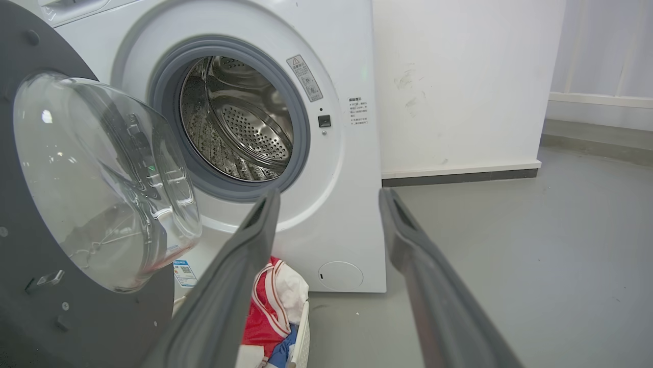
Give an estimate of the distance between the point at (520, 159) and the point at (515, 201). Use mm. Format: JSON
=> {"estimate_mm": 207}
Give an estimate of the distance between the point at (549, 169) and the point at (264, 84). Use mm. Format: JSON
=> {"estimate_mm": 1230}
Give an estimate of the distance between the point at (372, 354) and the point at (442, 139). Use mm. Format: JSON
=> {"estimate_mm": 819}
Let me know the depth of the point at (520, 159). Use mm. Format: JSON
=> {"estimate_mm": 1020}
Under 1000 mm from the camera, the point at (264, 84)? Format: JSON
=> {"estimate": true}
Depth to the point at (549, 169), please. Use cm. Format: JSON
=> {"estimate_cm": 107.4}
